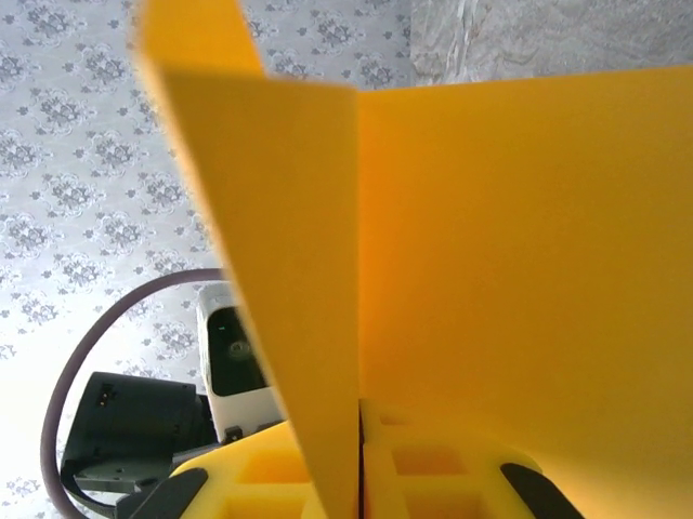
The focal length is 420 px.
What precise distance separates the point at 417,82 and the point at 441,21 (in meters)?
0.093

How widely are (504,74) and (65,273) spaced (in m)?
0.603

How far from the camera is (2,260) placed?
1.872 ft

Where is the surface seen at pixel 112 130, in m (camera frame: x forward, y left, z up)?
(0.578, 0.325, 0.179)

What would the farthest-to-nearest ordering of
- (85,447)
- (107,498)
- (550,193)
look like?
(107,498) → (85,447) → (550,193)

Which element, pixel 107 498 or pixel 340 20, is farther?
pixel 340 20

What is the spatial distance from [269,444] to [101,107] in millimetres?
642

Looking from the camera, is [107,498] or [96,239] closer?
[107,498]

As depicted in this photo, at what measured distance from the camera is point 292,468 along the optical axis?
6.6 cm

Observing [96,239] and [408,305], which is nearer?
[408,305]

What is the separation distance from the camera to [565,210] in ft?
0.348

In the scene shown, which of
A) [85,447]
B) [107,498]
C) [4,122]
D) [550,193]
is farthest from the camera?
[4,122]

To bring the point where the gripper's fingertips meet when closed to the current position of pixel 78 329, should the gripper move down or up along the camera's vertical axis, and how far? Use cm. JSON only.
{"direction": "down", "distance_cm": 6.5}

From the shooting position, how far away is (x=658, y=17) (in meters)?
0.203

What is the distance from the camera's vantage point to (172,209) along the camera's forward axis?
606 mm

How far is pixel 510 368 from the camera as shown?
110 millimetres

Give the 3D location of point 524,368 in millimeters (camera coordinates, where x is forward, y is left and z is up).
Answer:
(110, -46, -28)

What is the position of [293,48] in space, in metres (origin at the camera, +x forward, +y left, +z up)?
(0.592, 0.076, 0.299)

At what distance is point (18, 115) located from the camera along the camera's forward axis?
21.74 inches

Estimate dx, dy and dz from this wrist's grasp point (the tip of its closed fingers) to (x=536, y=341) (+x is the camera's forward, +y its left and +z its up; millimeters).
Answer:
(16, -48, 14)

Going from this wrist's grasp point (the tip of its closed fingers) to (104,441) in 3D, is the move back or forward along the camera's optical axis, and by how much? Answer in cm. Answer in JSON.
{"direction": "forward", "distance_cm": 11.7}

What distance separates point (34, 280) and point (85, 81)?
283mm

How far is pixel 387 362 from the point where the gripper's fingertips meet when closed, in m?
0.020

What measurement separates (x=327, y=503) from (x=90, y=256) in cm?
64.4

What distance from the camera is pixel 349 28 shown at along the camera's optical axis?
600 mm

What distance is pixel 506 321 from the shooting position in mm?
108

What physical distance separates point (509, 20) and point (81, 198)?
1.851ft
